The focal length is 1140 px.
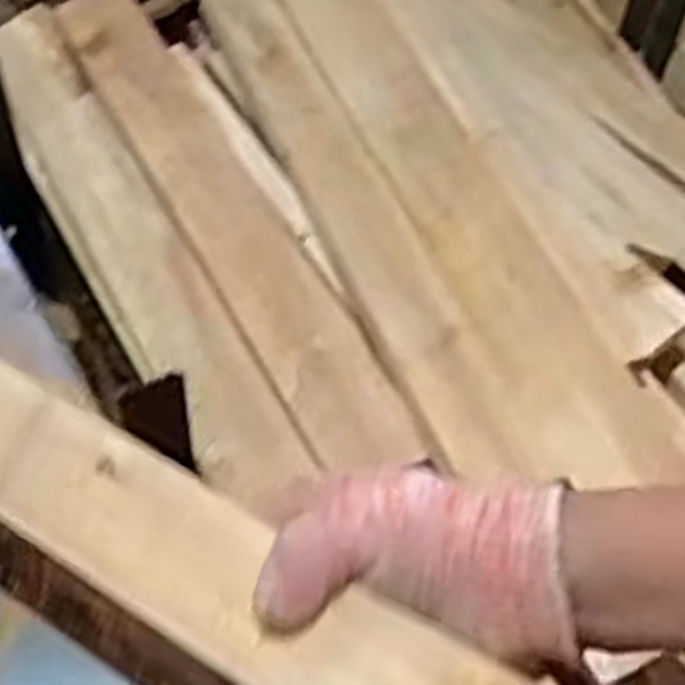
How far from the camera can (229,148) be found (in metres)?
0.807

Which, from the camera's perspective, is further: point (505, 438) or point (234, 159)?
point (234, 159)

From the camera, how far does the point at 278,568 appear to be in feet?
1.556

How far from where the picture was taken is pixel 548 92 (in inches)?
38.84

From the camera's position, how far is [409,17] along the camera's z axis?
893 millimetres

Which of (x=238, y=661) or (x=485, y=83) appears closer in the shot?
(x=238, y=661)

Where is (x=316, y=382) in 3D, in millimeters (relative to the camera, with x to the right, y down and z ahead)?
(-16, 23, 701)

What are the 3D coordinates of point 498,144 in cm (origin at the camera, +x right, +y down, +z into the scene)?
(11.2, -14.4, 82.9)

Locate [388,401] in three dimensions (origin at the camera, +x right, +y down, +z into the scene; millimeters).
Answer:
(26, 34, 691)

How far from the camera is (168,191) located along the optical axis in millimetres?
778

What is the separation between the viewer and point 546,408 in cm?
66.7

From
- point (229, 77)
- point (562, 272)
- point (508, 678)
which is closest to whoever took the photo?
point (508, 678)

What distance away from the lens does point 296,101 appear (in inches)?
32.72

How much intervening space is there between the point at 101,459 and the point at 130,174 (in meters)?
0.319

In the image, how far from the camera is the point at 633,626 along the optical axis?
461 mm

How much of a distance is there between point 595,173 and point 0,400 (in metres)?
0.531

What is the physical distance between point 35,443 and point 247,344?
210 mm

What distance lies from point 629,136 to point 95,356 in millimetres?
495

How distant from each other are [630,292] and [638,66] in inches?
17.76

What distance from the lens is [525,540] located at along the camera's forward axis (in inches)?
18.44

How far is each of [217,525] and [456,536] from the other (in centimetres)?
10.8

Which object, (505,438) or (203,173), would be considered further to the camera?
(203,173)

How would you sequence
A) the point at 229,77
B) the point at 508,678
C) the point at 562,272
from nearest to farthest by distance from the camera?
the point at 508,678 → the point at 562,272 → the point at 229,77
